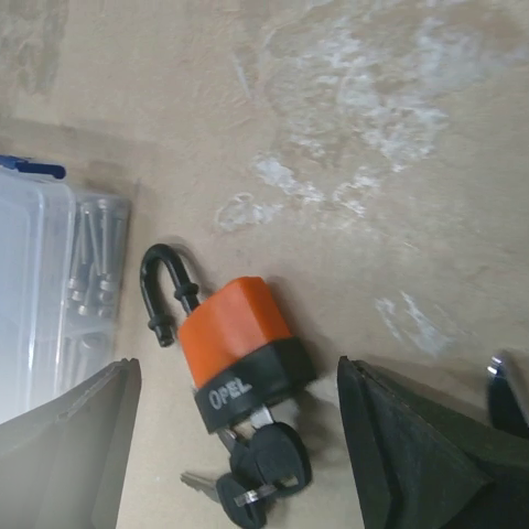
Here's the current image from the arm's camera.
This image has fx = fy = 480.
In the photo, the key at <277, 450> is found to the right of the gripper.
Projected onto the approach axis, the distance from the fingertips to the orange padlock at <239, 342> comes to 0.9 centimetres.
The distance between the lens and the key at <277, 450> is 15.7 centimetres.
